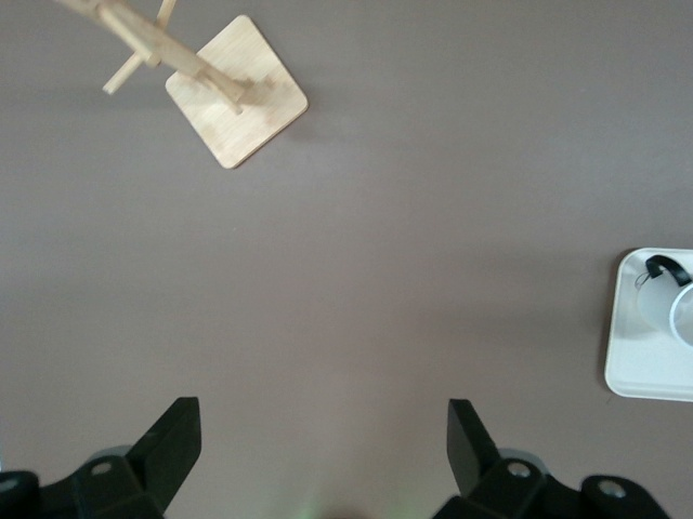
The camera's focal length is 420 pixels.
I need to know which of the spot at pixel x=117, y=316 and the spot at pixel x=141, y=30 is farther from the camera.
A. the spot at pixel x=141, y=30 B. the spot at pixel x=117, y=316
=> B.
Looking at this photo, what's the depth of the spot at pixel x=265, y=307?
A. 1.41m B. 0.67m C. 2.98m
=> B.
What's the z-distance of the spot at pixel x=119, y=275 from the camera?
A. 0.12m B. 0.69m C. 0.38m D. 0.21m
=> B.
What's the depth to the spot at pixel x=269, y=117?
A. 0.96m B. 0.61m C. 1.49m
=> B.
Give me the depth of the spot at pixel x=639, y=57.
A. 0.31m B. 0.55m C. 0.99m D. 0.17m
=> B.
